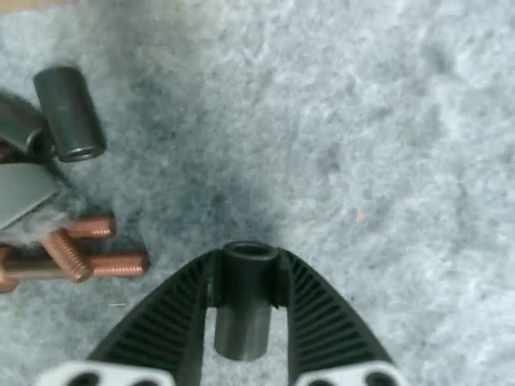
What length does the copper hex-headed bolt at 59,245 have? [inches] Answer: 0.9 inches
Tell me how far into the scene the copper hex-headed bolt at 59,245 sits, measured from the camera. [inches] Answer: 5.5 inches
